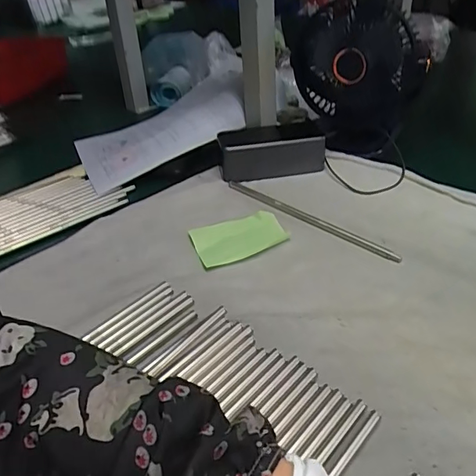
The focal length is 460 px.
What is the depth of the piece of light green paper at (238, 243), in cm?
46.5
